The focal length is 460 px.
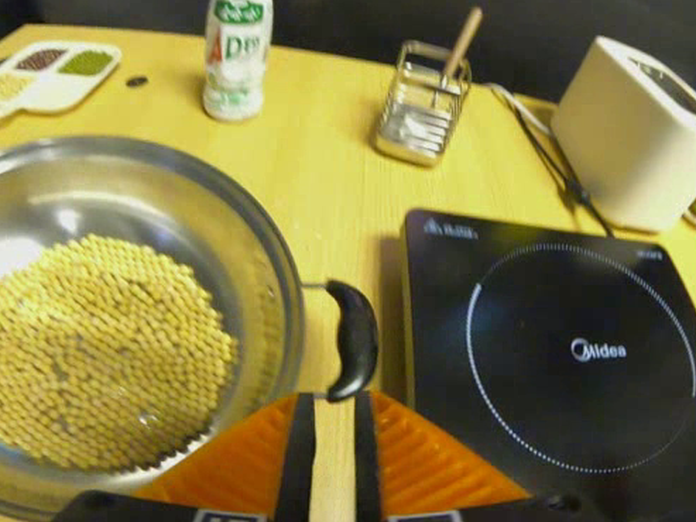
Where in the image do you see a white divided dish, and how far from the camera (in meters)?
(48,75), 0.401 meters

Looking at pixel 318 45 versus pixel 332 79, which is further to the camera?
pixel 318 45

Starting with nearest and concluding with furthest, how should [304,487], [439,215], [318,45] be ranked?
[304,487] < [439,215] < [318,45]

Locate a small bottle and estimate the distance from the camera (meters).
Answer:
(237, 35), 0.357 meters

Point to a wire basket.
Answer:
(422, 105)

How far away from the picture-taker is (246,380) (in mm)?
243

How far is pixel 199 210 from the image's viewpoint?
290 mm

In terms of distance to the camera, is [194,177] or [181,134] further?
[181,134]

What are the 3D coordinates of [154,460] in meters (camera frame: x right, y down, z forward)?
(-0.102, 0.129, 0.210)

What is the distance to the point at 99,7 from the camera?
532 mm

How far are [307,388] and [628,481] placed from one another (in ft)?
0.708

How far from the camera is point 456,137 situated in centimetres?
50.2

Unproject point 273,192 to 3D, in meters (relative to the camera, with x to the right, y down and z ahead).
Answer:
(-0.065, -0.067, 0.384)

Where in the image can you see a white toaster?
[644,134]

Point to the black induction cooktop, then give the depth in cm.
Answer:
[573, 351], 26.1 cm

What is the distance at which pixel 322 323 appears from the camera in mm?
309

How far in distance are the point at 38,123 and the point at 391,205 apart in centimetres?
38.0

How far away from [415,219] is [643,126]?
274 millimetres

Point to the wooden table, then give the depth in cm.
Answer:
[333,171], 41.9 cm

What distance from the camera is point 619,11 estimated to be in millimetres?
575

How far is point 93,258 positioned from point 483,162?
15.84 inches

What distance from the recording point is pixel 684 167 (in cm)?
34.9

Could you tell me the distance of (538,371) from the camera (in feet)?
0.819
